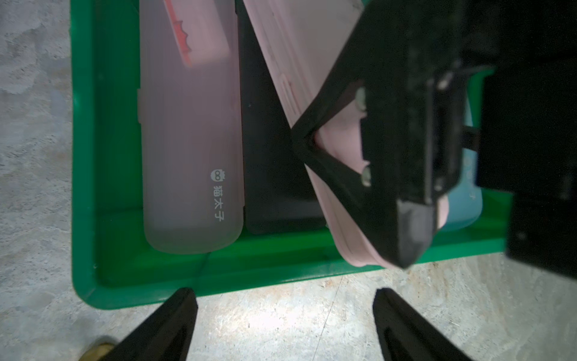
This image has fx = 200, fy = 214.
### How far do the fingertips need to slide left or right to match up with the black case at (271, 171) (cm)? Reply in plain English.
My estimate is 1.2 cm left.

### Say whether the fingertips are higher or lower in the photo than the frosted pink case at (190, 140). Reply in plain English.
In the photo, the fingertips appear lower than the frosted pink case at (190, 140).

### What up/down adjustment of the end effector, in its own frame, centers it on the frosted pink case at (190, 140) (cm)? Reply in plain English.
You'd move 4.3 cm up.

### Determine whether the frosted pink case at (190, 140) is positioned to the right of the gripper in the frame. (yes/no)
no

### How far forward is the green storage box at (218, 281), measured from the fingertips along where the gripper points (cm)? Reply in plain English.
The green storage box at (218, 281): 2.1 cm.

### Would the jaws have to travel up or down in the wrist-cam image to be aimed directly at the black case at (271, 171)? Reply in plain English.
Up from the camera's view.

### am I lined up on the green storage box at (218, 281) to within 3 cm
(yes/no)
no

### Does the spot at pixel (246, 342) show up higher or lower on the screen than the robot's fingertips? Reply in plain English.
The spot at pixel (246, 342) is lower in the photo.

